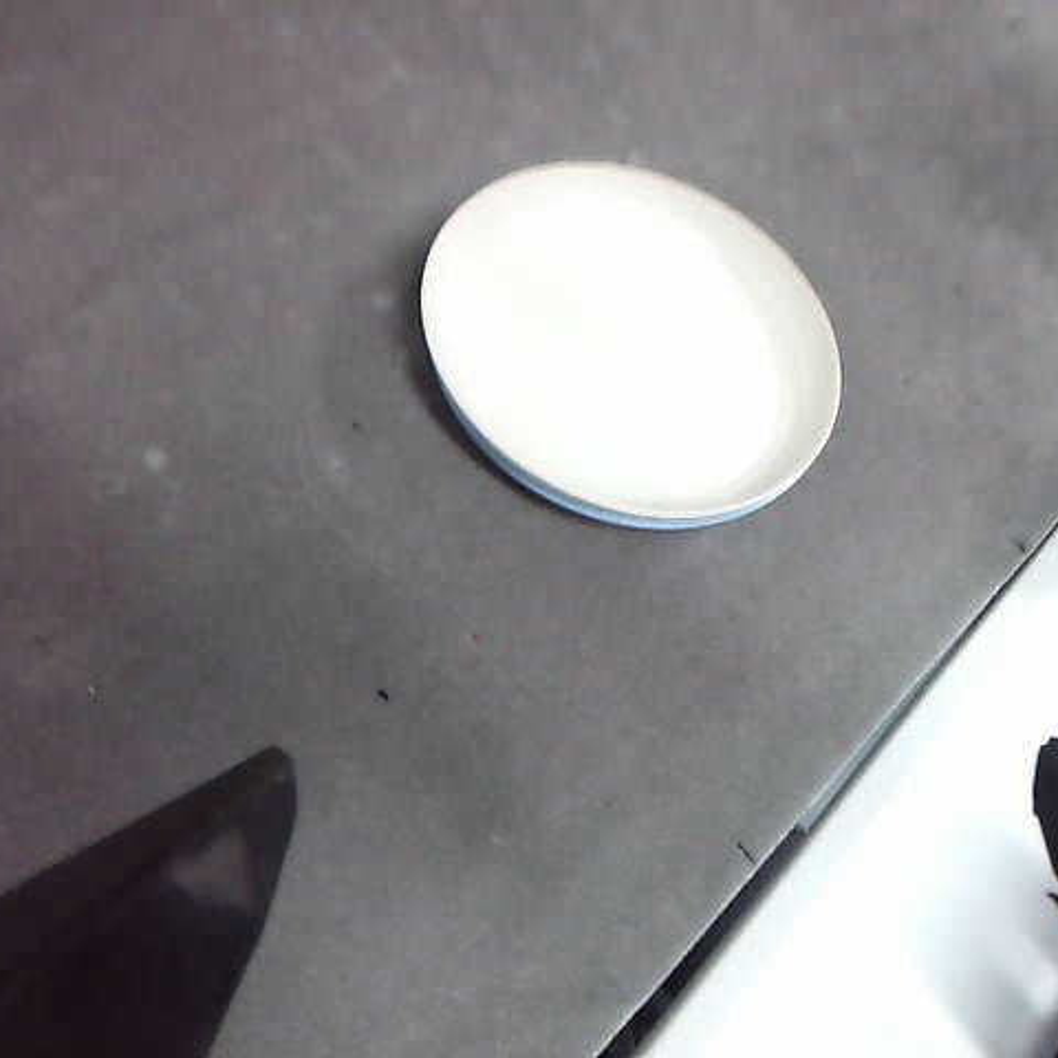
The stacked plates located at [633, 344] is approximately 0.207 m in width.
